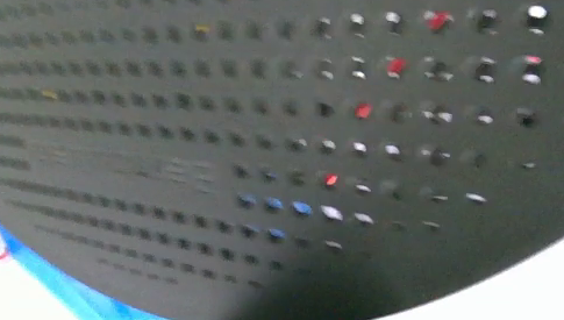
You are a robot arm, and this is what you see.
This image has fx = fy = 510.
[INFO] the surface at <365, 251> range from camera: 6.6 centimetres.
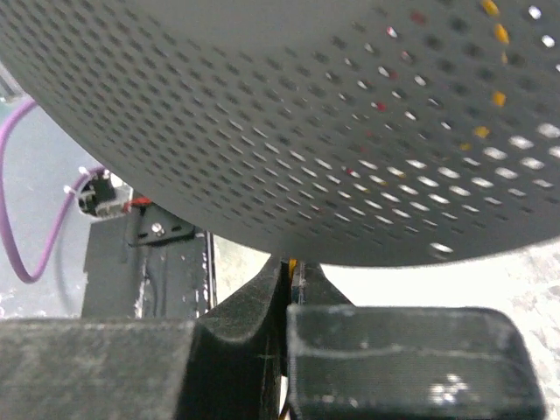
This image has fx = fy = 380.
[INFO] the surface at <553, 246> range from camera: 34.7 centimetres.
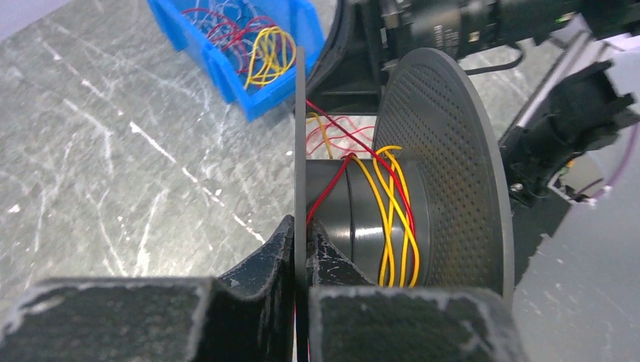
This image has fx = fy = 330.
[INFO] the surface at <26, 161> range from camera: 44.4 centimetres.
